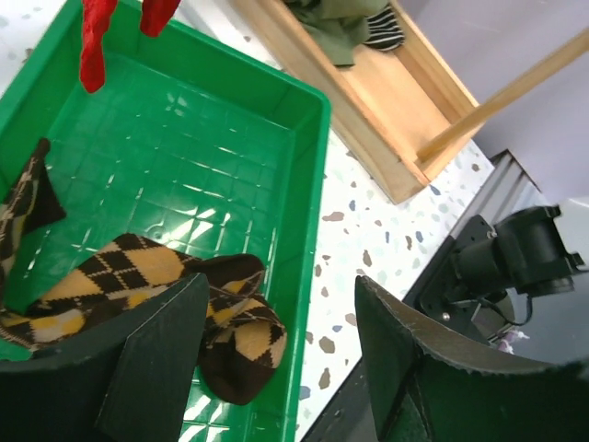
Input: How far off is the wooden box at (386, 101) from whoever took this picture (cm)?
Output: 52.5 cm
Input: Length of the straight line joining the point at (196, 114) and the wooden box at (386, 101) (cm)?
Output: 28.9 cm
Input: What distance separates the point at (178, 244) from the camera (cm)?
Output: 31.4 cm
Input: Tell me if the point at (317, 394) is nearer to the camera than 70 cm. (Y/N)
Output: Y
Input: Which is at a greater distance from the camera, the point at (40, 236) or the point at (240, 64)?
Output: The point at (240, 64)
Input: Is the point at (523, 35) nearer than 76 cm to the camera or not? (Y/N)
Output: Y
